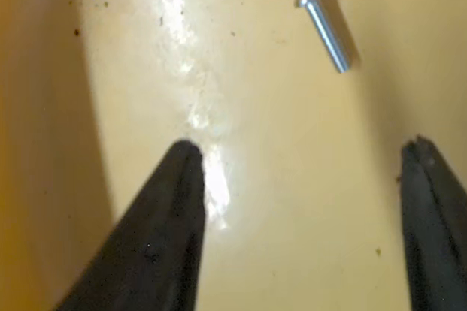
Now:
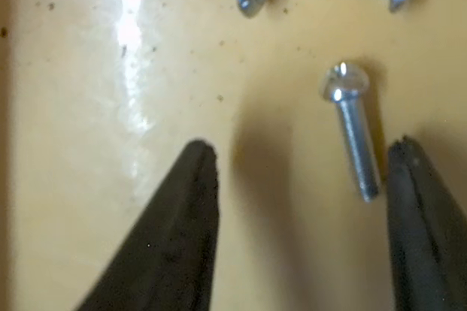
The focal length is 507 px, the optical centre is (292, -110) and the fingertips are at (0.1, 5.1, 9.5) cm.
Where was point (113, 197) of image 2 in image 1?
[174, 129]
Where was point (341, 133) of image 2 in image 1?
[315, 30]
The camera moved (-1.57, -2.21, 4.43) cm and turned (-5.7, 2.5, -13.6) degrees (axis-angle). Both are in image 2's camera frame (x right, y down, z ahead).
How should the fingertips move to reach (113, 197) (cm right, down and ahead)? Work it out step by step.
Match in image 1: (174, 129)
Lens distortion: small
Corrected for the turn = (174, 129) rotated by (5.7, -2.5, 13.6) degrees = (110, 37)
Disparity in y = 37 - 197 = -160 px
Pixels from centre = 37 - (-110) = 147 px
Depth = (focal length * move down - pixels from centre * move ahead) / disparity = (507 * (-2.21) - 147 * 4.43) / (-160) = (-1120.47 - 651.21) / (-160) = -1771.68 / (-160) = 11.1 cm
Right of the camera: about -3.9 cm
Down from the camera: about 6.3 cm
From the fingertips = (right, down, depth) - fingertips = (-3.9, 6.3, 11.1) - (0.1, 5.1, 9.5) = (-4.0, 1.2, 1.6) cm
Between the fingers? no
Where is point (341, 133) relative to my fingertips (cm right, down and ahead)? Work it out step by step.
Match in image 1: (315, 30)
Lens distortion: small
Corrected for the turn = (315, 30) rotated by (5.7, -2.5, 13.6) degrees = (266, -24)
Disparity in y = -24 - 133 = -157 px
Pixels from centre = -24 - (-110) = 86 px
Depth = (focal length * move down - pixels from centre * move ahead) / disparity = (507 * (-2.21) - 86 * 4.43) / (-157) = (-1120.47 - 380.98) / (-157) = -1501.45 / (-157) = 9.6 cm
Right of the camera: about 0.9 cm
Down from the camera: about 4.3 cm
From the fingertips = (right, down, depth) - fingertips = (0.9, 4.3, 9.6) - (0.1, 5.1, 9.5) = (0.8, -0.8, 0.1) cm
Between the fingers? yes
